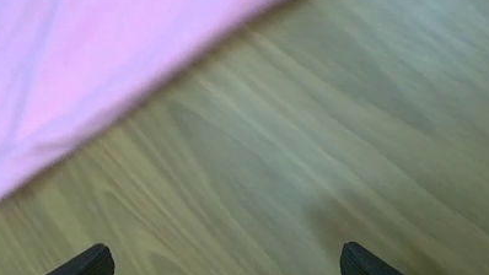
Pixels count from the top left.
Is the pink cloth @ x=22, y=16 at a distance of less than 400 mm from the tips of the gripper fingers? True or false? true
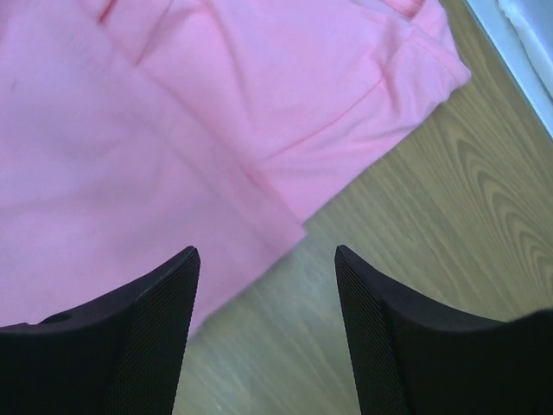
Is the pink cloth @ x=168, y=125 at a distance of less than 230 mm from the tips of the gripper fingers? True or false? true
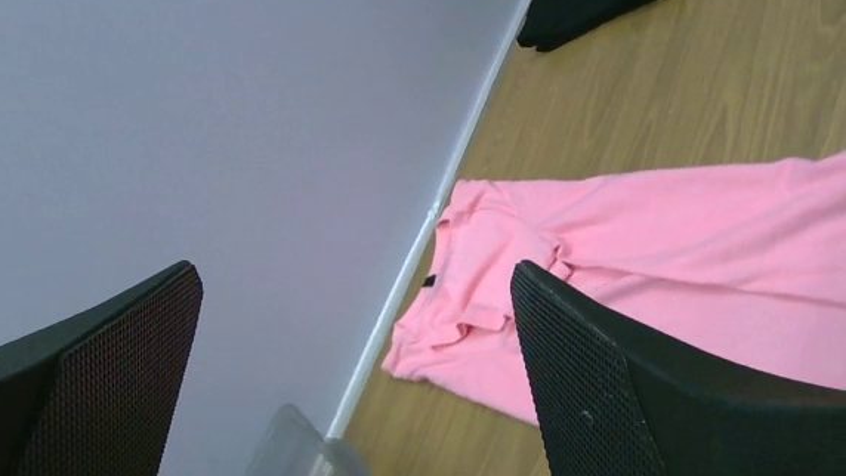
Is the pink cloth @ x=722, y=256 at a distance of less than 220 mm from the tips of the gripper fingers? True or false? false
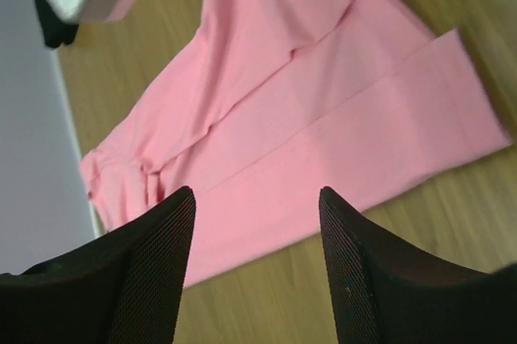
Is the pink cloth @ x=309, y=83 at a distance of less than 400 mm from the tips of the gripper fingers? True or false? true
